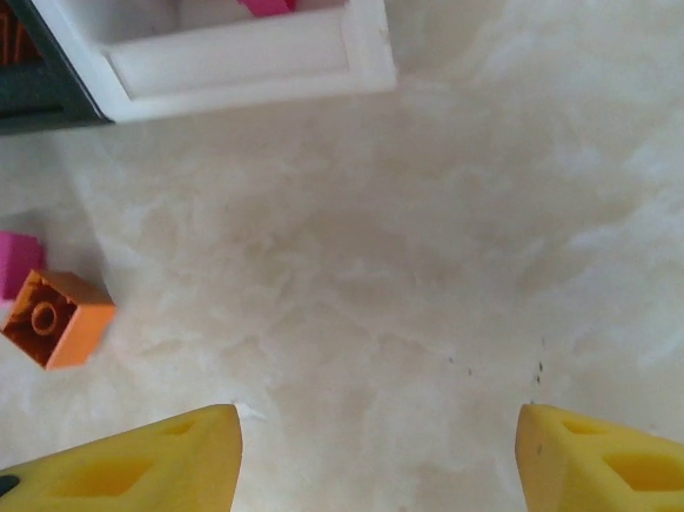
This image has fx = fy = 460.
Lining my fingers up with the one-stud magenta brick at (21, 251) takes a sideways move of 16.5 cm to the left.
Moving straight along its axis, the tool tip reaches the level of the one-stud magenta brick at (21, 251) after 12.4 cm.
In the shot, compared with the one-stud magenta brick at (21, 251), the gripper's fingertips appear lower.
